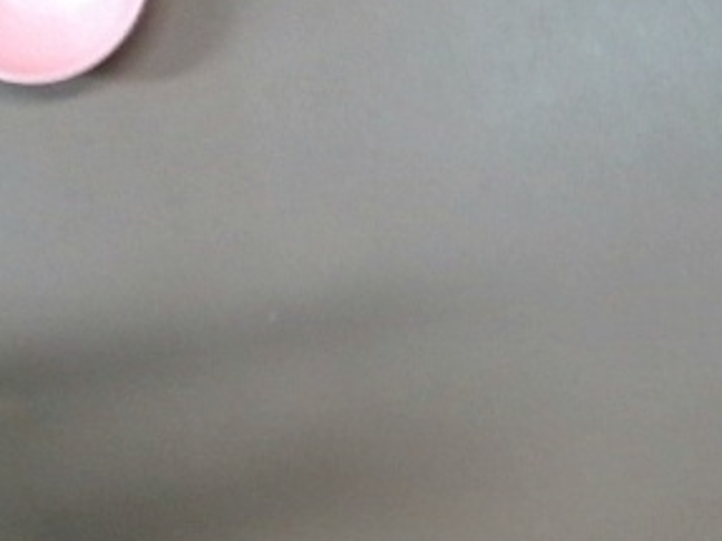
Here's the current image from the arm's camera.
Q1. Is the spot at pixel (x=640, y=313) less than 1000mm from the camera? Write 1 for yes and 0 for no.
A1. 1

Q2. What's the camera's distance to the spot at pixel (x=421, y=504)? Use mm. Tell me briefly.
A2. 593mm.

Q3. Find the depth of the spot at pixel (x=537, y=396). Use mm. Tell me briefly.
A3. About 578mm.

